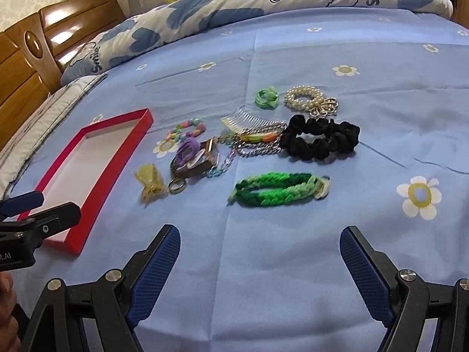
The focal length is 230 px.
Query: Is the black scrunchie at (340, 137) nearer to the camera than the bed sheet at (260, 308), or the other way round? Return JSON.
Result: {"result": "bed sheet"}
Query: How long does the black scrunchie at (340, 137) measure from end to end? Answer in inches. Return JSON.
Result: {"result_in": 3.3}
